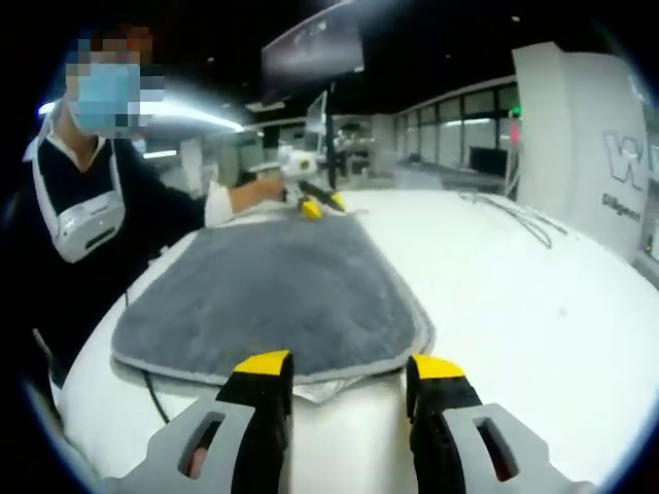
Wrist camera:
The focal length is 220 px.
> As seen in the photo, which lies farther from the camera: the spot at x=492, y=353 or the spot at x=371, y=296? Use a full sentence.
Of the two, the spot at x=492, y=353 and the spot at x=371, y=296, the farther is the spot at x=371, y=296.
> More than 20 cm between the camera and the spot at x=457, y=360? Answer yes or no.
No.
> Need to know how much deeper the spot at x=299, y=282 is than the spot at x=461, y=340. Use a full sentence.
The depth gap between the spot at x=461, y=340 and the farther spot at x=299, y=282 is 6.7 cm.
